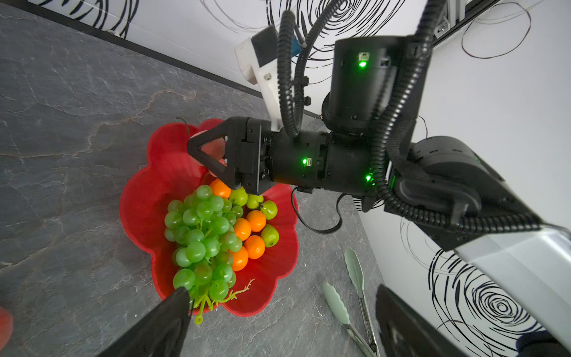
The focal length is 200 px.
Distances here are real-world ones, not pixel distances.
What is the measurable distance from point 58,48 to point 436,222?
0.43 meters

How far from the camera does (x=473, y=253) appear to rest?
0.15 meters

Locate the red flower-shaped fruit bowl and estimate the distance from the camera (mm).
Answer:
(144, 200), 214 mm

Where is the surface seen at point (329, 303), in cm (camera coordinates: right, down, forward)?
(9.1, 22.7, 39.5)

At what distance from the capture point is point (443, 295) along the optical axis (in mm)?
576

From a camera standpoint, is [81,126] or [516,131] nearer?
[81,126]

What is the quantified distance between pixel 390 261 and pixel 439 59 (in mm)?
586

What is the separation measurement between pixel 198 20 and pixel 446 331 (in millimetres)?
937

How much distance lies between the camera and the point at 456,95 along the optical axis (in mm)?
546

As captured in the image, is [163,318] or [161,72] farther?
[161,72]

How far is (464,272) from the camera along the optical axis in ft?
1.79

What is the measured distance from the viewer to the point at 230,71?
0.46 m

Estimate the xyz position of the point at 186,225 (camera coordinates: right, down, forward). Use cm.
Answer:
(-10.9, 4.6, 22.5)

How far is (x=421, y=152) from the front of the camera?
0.17 m

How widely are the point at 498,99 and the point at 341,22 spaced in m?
0.43

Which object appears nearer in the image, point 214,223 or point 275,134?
point 275,134

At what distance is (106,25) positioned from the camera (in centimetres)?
30.5

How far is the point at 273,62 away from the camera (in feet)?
0.63
